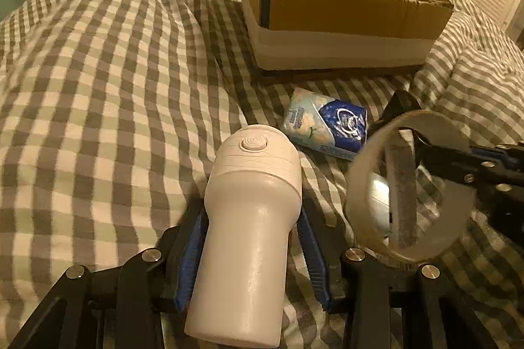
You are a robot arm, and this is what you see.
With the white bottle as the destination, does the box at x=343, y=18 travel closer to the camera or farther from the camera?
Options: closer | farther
closer
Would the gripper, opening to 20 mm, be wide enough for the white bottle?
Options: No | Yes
No
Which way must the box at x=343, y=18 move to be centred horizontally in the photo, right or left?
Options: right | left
left
